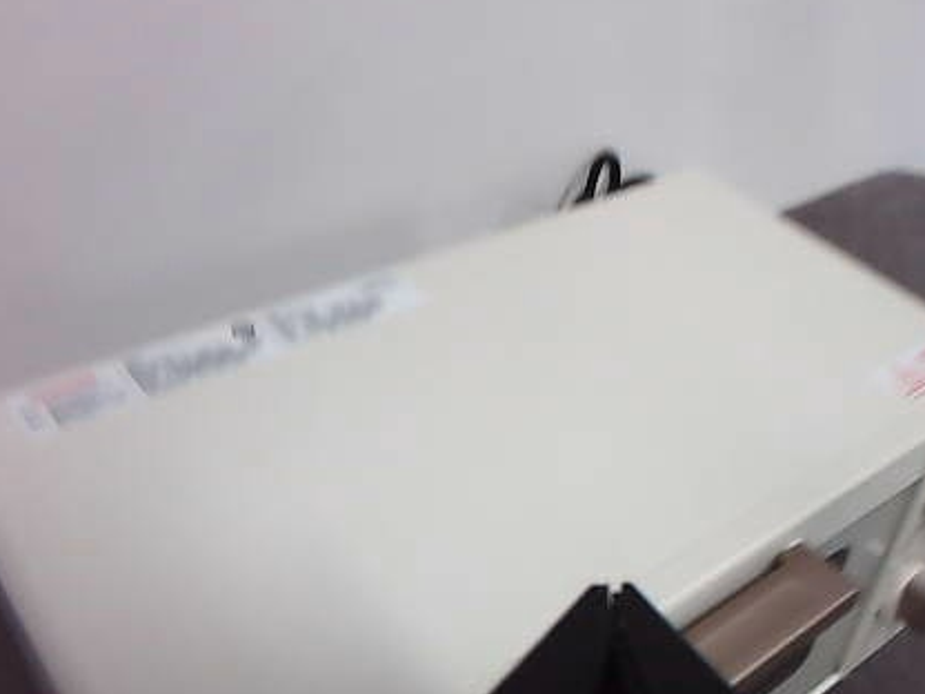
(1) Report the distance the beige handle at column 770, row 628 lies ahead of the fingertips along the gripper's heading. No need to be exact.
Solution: approx. 17 cm
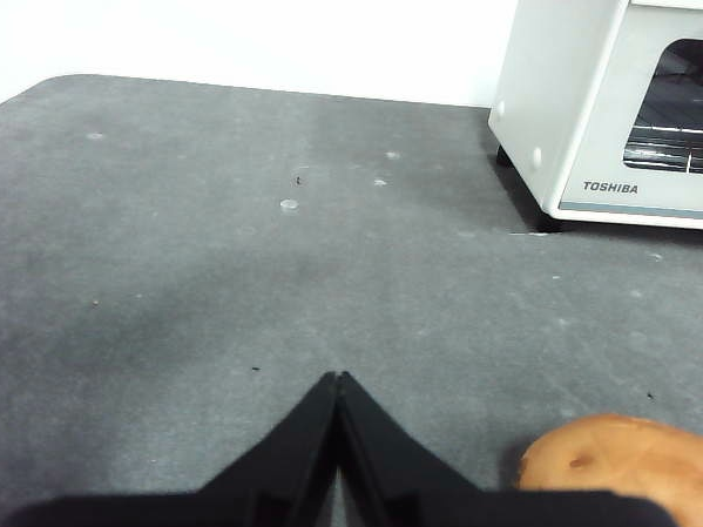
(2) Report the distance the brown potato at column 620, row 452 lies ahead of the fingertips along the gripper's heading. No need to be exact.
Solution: approx. 6 cm
